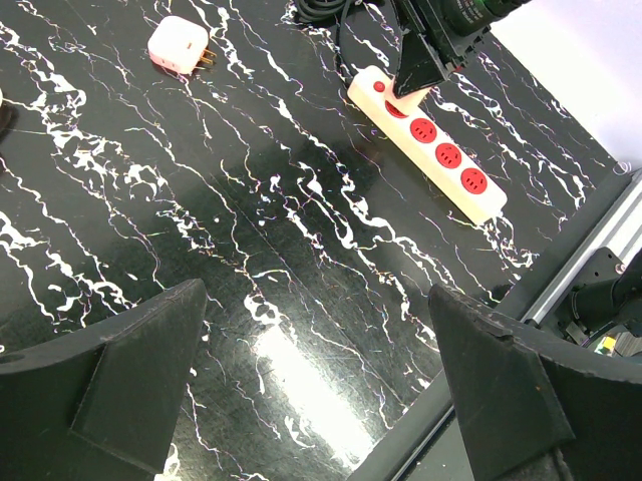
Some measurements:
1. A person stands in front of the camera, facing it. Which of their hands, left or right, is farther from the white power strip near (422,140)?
right
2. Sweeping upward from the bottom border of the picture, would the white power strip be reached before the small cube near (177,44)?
yes
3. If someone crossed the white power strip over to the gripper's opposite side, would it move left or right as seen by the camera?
left
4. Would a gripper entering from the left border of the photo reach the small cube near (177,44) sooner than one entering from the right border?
yes
